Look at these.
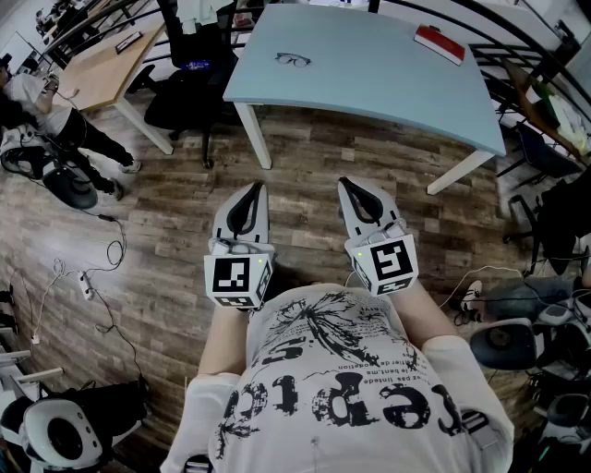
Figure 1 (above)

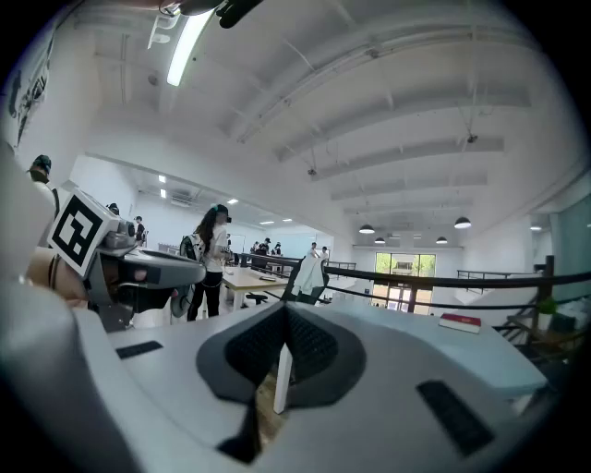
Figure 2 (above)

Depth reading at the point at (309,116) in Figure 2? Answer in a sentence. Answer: The photo places the point at (309,116) in Figure 2 at a depth of 7.2 ft.
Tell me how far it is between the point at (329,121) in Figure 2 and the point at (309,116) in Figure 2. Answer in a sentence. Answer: The straight-line distance between the point at (329,121) in Figure 2 and the point at (309,116) in Figure 2 is 1.3 ft.
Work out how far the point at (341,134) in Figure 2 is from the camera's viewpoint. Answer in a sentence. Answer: The point at (341,134) in Figure 2 has a depth from the camera of 7.6 ft.
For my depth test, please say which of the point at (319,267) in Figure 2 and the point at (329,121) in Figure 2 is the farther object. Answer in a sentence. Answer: In terms of distance to the camera, between the point at (319,267) in Figure 2 and the point at (329,121) in Figure 2 the larger belongs to the point at (329,121) in Figure 2.
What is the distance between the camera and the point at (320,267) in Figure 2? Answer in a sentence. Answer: From where the picture was taken, the point at (320,267) in Figure 2 is about 4.5 ft away.
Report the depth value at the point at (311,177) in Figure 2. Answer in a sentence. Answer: Measured from the camera, the point at (311,177) in Figure 2 is 13.8 ft away.
